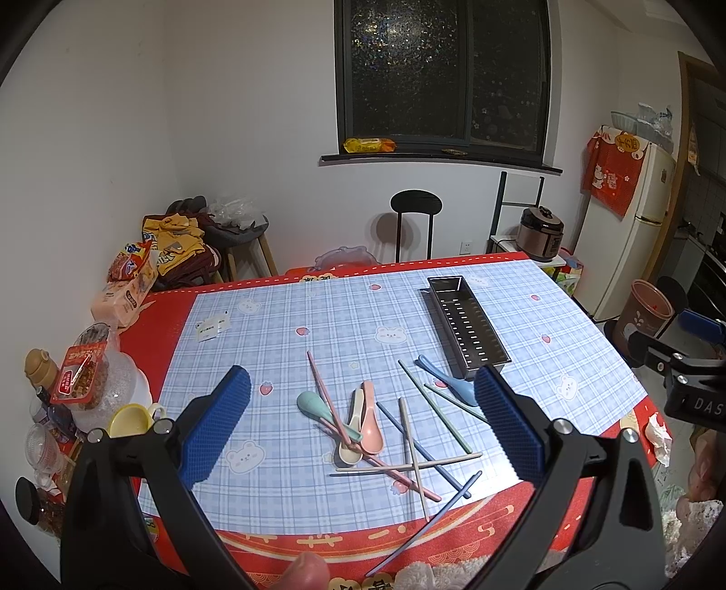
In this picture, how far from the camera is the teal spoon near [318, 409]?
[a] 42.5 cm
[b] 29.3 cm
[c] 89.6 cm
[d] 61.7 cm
a
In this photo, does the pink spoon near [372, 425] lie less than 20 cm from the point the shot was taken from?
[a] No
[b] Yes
a
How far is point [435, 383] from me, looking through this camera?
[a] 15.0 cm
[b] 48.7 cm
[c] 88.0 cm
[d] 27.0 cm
b
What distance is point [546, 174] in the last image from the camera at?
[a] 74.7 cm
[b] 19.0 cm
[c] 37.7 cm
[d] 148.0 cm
d
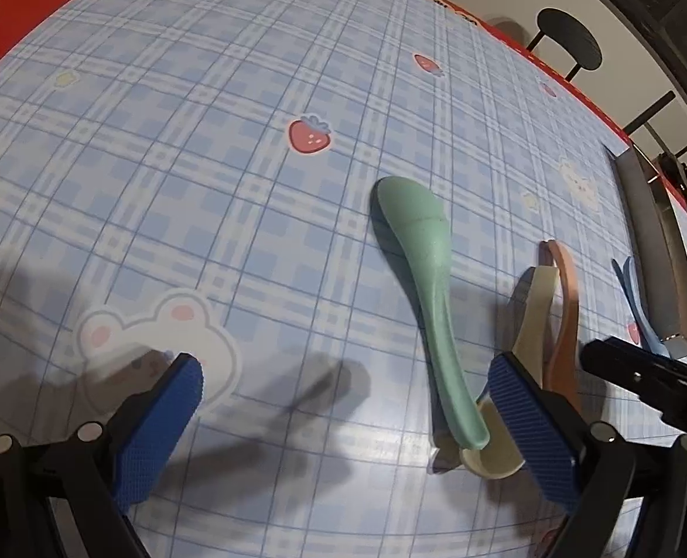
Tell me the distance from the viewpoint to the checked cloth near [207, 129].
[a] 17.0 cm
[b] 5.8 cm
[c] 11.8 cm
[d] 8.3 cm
a
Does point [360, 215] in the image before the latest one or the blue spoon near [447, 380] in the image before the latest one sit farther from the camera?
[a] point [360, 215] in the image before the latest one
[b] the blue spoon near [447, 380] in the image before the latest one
a
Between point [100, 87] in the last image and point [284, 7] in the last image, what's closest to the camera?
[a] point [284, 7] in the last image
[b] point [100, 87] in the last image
b
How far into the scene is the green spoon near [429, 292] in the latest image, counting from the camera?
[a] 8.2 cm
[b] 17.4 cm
b
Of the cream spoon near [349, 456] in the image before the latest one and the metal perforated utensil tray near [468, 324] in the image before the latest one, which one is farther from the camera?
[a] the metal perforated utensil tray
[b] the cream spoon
a
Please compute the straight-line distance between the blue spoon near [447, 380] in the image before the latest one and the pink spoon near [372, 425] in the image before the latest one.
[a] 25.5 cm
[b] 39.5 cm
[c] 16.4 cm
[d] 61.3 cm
c
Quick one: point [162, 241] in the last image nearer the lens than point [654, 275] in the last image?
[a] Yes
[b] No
a
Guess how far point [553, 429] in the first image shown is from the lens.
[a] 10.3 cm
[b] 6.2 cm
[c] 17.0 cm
b
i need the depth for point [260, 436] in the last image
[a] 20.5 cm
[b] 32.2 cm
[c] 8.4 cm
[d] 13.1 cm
d
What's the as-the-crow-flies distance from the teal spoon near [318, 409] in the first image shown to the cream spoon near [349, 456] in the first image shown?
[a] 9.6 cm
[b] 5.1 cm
a
